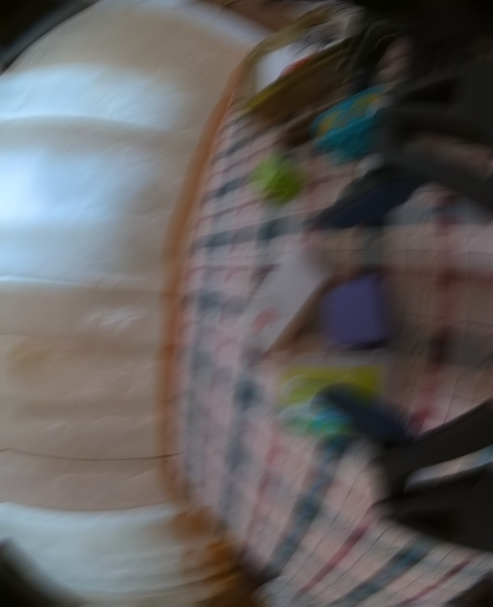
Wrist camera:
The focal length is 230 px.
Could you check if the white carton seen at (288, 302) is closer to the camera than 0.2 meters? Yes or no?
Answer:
yes
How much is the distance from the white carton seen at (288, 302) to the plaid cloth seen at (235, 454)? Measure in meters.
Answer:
about 0.193 meters
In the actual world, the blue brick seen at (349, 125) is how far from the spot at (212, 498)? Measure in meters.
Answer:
about 0.466 meters
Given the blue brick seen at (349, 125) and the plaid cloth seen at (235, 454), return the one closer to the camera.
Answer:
the blue brick
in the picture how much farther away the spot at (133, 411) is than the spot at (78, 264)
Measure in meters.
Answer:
about 0.082 meters
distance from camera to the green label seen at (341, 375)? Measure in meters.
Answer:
about 0.125 meters
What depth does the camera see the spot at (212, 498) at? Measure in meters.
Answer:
about 0.264 meters
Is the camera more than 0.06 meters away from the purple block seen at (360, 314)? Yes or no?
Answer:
yes
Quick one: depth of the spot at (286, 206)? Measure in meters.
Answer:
about 0.210 meters
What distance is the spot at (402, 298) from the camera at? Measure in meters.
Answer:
about 0.124 meters
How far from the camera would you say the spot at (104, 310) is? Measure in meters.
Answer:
about 0.279 meters
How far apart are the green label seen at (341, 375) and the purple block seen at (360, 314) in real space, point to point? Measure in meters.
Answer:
about 0.037 meters
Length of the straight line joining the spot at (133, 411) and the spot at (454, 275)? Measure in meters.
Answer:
about 0.437 meters
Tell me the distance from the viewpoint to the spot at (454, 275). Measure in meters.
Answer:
about 0.098 meters
